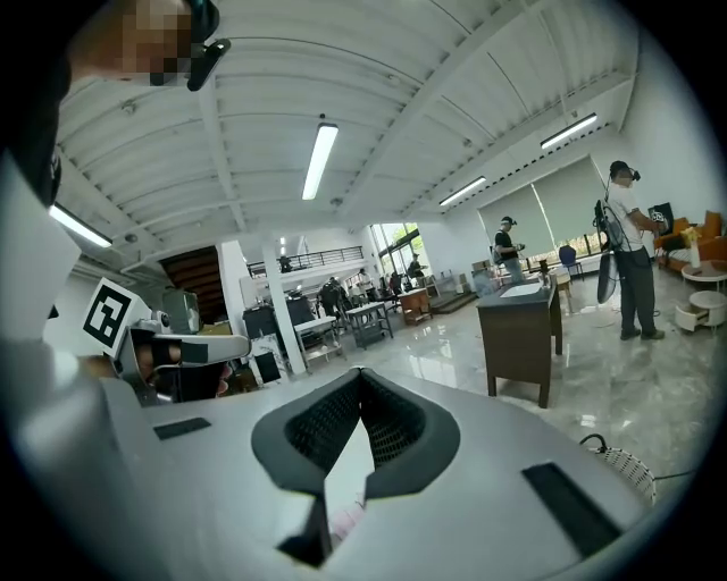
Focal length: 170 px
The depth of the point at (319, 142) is 1.369 metres.
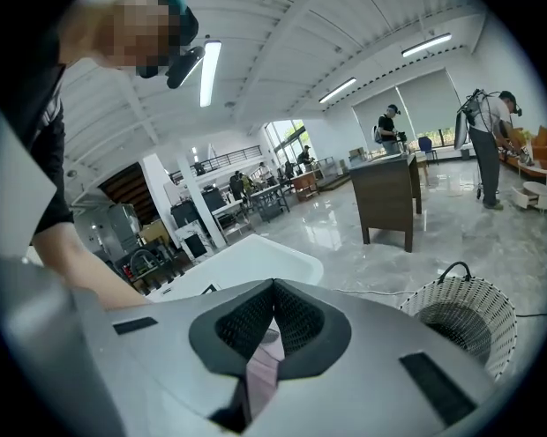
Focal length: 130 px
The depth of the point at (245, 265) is 0.847 metres.
